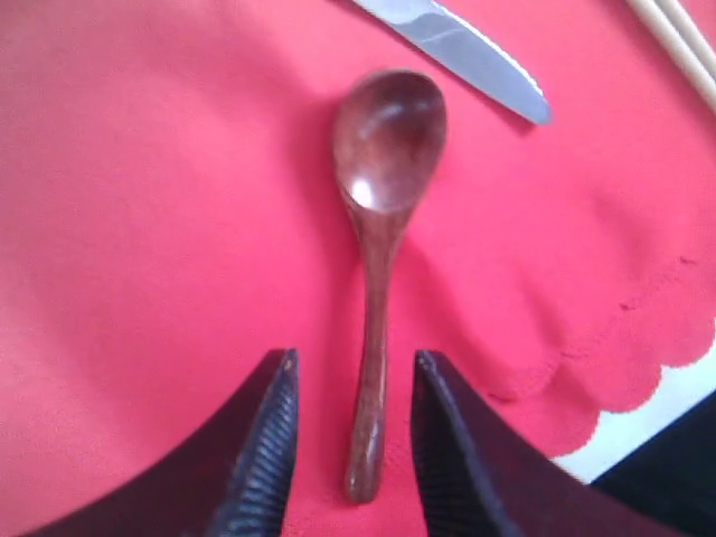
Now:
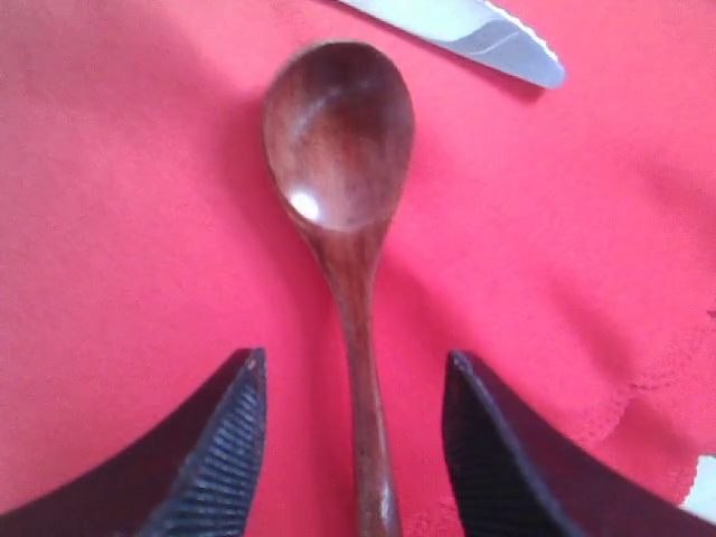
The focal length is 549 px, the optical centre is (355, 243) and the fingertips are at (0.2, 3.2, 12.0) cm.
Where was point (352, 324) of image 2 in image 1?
[375, 285]
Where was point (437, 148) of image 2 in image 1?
[454, 158]
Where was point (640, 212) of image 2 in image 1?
[586, 225]
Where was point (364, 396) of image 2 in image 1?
[374, 342]
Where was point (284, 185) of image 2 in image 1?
[342, 172]
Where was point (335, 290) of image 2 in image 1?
[366, 257]
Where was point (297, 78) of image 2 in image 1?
[370, 94]
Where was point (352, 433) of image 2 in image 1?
[360, 373]
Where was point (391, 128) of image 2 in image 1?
[427, 140]
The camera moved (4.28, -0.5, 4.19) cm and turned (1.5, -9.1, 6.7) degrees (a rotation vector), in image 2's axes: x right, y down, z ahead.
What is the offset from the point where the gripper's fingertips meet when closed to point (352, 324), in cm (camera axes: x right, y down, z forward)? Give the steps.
In image 1: (375, 285)
Lens distortion: small
Without the rotation = (375, 285) rotated by (-1.5, 9.1, -6.7) degrees = (469, 293)
Disparity in x = 469 − 352 = 117 px
Pixels from centre = 469 − 355 = 114 px
Depth = (focal length × move right − pixels from centre × move ahead) / disparity = (549 × 4.28 − 114 × 4.19) / 117 = (2349.72 − 477.66) / 117 = 1872.06 / 117 = 16.0 cm
Right of the camera = (x − centre x) × depth / focal length = (352 − 355) × 16.0 / 549 = -0.1 cm
Down from the camera = (y − centre y) × depth / focal length = (324 − 243) × 16.0 / 549 = 2.4 cm
From the fingertips = (right, down, depth) − fingertips = (-0.1, 2.4, 16.0) − (0.2, 3.2, 12.0) = (-0.3, -0.8, 4.0) cm
Would the fingertips close on that exact spot? no
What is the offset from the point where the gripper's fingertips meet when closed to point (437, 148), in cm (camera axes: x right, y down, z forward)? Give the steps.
In image 1: (454, 158)
Lens distortion: small
Without the rotation = (454, 158) rotated by (-1.5, 9.1, -6.7) degrees = (536, 153)
Disparity in x = 536 − 437 = 99 px
Pixels from centre = 536 − 355 = 181 px
Depth = (focal length × move right − pixels from centre × move ahead) / disparity = (549 × 4.28 − 181 × 4.19) / 99 = (2349.72 − 758.39) / 99 = 1591.33 / 99 = 16.1 cm
Right of the camera = (x − centre x) × depth / focal length = (437 − 355) × 16.1 / 549 = 2.4 cm
Down from the camera = (y − centre y) × depth / focal length = (148 − 243) × 16.1 / 549 = -2.8 cm
From the fingertips = (right, down, depth) − fingertips = (2.4, -2.8, 16.1) − (0.2, 3.2, 12.0) = (2.2, -6.0, 4.1) cm
Would the fingertips close on that exact spot? no
